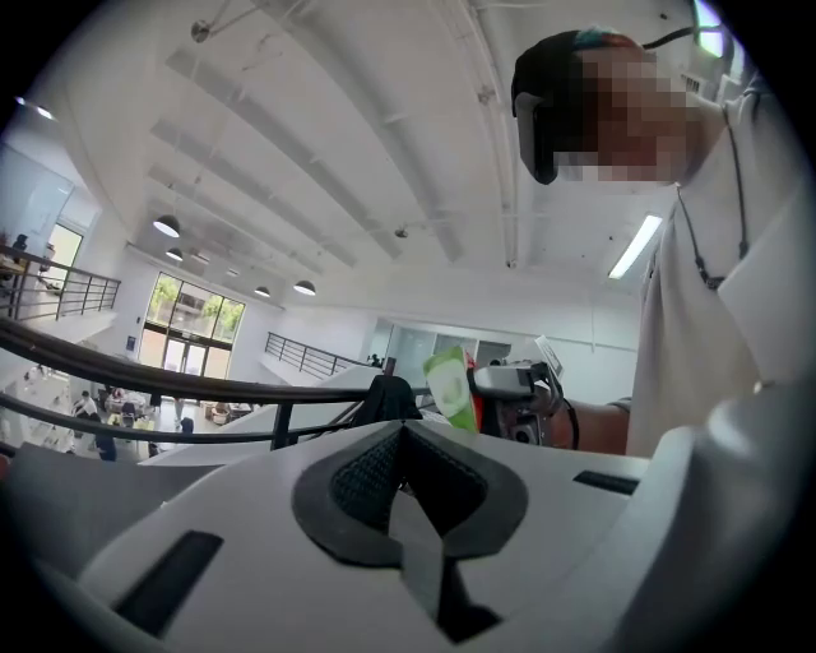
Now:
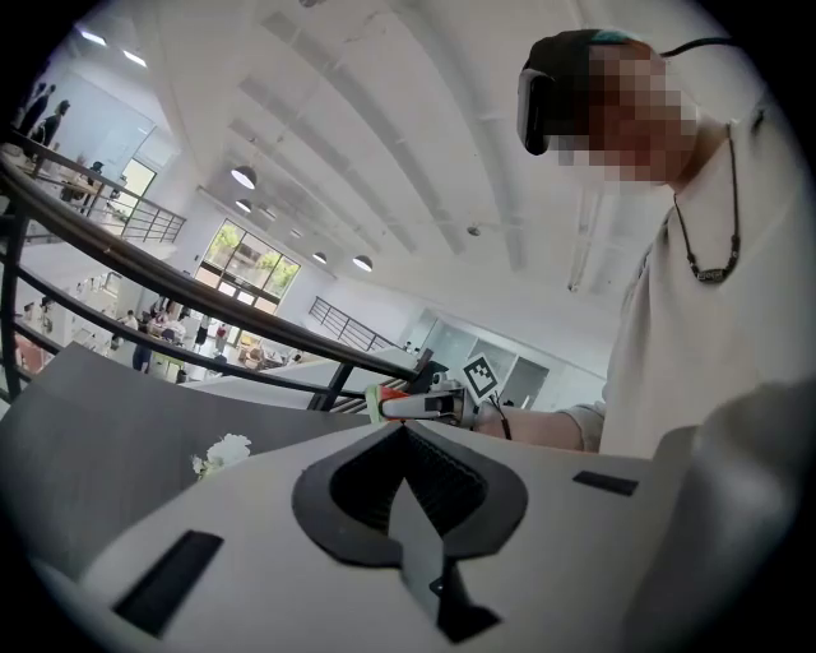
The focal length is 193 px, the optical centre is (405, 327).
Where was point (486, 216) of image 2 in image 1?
[412, 216]
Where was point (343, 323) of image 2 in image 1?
[301, 353]
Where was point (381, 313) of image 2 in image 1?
[337, 333]
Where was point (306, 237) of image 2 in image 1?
[244, 274]
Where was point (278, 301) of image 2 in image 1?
[231, 347]
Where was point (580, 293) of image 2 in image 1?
[520, 267]
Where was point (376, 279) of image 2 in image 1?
[323, 301]
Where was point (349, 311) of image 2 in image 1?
[305, 340]
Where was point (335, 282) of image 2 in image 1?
[284, 313]
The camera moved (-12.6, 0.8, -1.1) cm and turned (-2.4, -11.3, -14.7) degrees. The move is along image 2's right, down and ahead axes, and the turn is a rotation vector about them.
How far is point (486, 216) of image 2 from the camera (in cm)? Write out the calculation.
In image 1: (412, 216)
Lens distortion: too large to triangulate
Depth by eye ~ 278.2 cm
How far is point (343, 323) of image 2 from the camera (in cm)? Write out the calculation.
In image 1: (301, 353)
Lens distortion: small
With the camera's turn undone = (301, 353) rotated by (2.4, 11.3, 14.7) degrees = (344, 323)
Shift in x = 344 - 343 = 1 px, too small to triangulate
Depth by eye ~ 596.0 cm
